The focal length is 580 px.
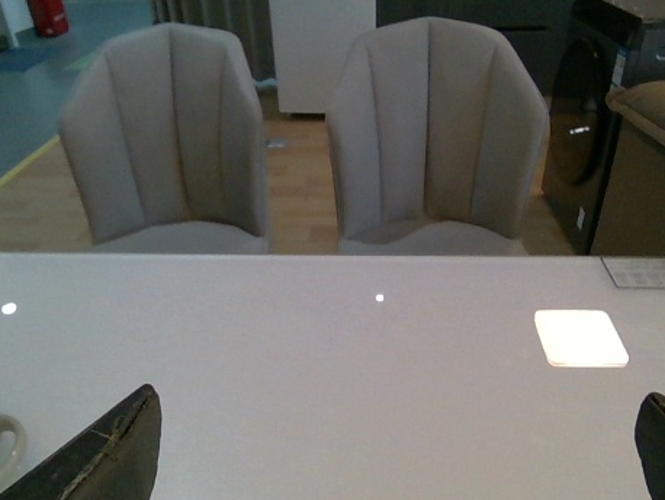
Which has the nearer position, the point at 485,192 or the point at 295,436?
the point at 295,436

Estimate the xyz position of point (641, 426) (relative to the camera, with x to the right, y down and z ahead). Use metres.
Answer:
(0.054, 0.031, 0.097)

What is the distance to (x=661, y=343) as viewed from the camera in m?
0.635

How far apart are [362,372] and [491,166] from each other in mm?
748

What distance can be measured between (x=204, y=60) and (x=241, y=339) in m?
0.747

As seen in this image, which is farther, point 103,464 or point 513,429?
point 513,429

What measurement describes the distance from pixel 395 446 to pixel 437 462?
41 mm

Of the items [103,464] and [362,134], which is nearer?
[103,464]

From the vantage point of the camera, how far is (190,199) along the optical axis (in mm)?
1371

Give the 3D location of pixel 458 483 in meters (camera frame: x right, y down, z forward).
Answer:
(0.107, 0.200, 0.481)

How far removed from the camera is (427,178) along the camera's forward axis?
130.8cm

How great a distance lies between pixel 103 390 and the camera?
23.56 inches

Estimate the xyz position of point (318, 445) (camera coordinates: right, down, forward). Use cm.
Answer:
(-1.3, 18.0, 52.3)

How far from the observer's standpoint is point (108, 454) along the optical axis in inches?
3.15

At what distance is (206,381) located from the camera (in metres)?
0.607

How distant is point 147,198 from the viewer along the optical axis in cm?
135.4

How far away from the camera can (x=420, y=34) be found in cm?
118.5

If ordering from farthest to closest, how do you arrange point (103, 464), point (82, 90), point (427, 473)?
point (82, 90), point (427, 473), point (103, 464)

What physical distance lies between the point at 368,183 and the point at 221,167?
0.328 metres

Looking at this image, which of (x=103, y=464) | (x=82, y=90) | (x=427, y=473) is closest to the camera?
(x=103, y=464)

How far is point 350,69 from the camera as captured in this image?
3.894ft

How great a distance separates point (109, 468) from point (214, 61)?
3.991 feet

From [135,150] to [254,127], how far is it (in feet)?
0.914
